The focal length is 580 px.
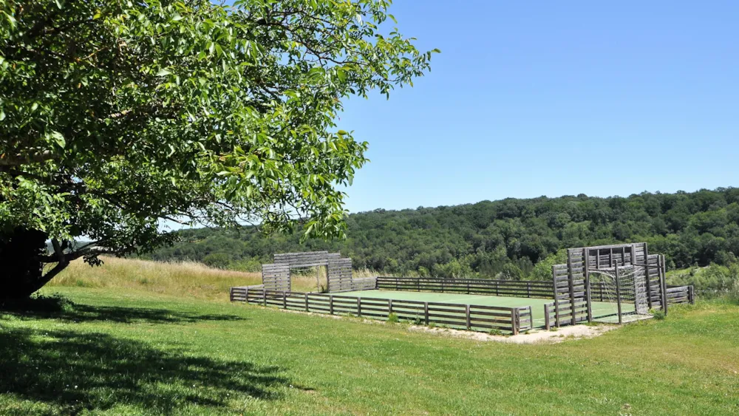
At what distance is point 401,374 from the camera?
1058 centimetres

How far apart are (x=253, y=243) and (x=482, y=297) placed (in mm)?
51831

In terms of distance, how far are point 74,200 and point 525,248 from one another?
65.5 meters

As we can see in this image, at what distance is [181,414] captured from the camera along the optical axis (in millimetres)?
6281

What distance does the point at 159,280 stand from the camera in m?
34.0

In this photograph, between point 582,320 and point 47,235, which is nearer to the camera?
point 47,235

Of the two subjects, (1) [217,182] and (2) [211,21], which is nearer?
(2) [211,21]

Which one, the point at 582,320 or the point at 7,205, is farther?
the point at 582,320

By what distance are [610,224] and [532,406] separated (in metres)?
71.2

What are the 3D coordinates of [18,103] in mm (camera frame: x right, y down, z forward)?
(-2909, -870, 4820)

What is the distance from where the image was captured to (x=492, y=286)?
33.1m

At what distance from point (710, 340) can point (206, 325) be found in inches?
582

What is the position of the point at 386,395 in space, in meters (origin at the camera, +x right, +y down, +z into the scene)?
(0.25, 2.73, 8.45)

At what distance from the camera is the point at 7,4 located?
5.21 metres

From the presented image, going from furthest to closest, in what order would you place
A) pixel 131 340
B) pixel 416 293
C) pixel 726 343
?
pixel 416 293
pixel 726 343
pixel 131 340

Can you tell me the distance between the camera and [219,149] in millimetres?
6117

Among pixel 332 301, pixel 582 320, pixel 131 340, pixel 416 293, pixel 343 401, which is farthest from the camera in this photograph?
pixel 416 293

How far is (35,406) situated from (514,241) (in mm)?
72973

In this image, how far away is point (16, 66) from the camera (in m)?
5.41

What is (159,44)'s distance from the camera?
251 inches

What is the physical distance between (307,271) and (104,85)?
44790 millimetres

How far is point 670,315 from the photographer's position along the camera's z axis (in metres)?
22.5

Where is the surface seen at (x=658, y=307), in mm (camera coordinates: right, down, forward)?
(11988, 4144, 24141)
